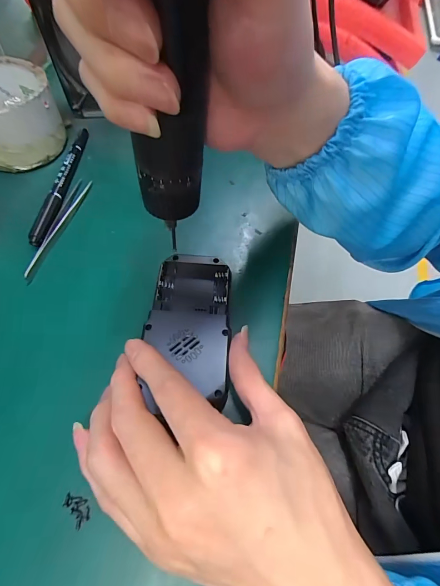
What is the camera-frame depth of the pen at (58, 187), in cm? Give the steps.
Edge pixels: (88, 131), (32, 245)
Real span parallel to the image plane: about 11.1 cm
Span in the image = sqrt((88 - 32)^2 + (245 - 131)^2) = 127 px
Focal length: about 320 px
Depth = focal length * real span / span in the image = 320 * 11.1 / 127 = 28.0 cm
